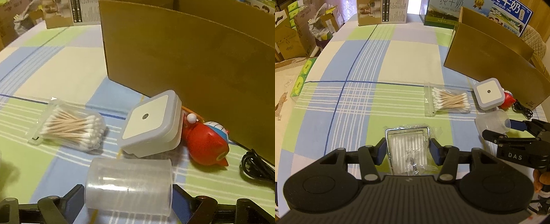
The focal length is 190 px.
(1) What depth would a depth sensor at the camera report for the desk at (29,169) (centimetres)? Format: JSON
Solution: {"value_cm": 18.6}
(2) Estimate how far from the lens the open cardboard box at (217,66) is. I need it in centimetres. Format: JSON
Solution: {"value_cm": 17.6}
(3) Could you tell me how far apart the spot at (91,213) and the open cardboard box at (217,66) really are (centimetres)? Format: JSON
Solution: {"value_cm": 18.5}
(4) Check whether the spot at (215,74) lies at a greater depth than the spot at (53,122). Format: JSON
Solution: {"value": false}
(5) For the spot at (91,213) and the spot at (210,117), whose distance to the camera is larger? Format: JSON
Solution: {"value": "spot at (210,117)"}
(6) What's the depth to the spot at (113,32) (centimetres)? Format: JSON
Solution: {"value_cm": 23.0}
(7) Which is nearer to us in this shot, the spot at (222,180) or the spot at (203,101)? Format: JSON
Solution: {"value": "spot at (222,180)"}
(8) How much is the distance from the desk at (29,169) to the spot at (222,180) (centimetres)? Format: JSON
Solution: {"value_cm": 21.4}
